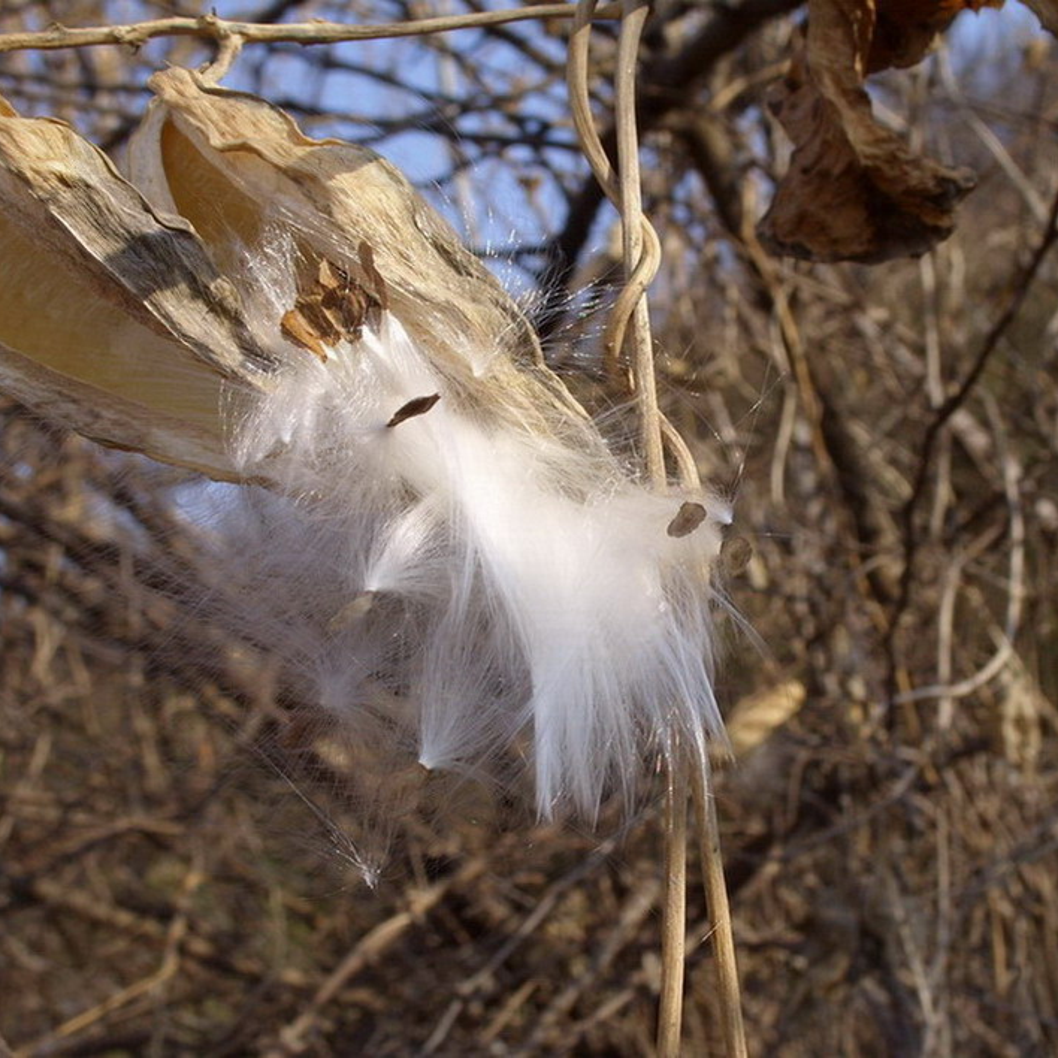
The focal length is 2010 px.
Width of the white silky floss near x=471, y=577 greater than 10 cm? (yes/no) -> No.
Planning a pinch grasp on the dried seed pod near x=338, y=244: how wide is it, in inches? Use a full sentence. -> The dried seed pod near x=338, y=244 has a width of 1.2 in.
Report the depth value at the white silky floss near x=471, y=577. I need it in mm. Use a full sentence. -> The white silky floss near x=471, y=577 appears at a camera distance of 295 mm.
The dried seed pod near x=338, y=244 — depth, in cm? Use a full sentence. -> The z-distance from the camera to the dried seed pod near x=338, y=244 is 29.6 cm.
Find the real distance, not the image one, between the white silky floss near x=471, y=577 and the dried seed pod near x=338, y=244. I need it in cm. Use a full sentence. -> The direct distance between the white silky floss near x=471, y=577 and the dried seed pod near x=338, y=244 works out to 5.3 cm.
